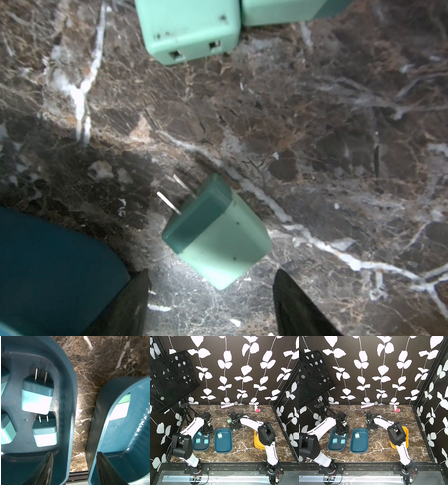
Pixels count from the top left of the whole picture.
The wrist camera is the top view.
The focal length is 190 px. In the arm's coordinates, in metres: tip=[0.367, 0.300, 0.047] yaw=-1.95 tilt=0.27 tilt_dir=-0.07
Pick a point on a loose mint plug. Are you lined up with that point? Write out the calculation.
Loose mint plug: pixel (217, 232)
Spot straight below the gripper: (209, 271)
Offset right in the image ~ 0.004 m
Offset up in the image ~ 0.021 m
Image right, in the arm's axes = (cos(yaw), sin(yaw)) = (cos(-1.95), sin(-1.95)) = (-0.370, -0.929)
Image up, in the arm's axes = (-sin(yaw), cos(yaw)) = (0.929, -0.370)
Move = offset right * image right + offset up * image up = 0.004 * (-0.370, -0.929) + 0.021 * (0.929, -0.370) = (0.018, -0.011) m
New position = tip + move = (0.367, 0.300) + (0.018, -0.011) = (0.385, 0.289) m
Distance to move = sqrt(0.018**2 + (-0.011)**2) = 0.021 m
Lined up (within 0.02 m)? 0.021 >= 0.02, so no
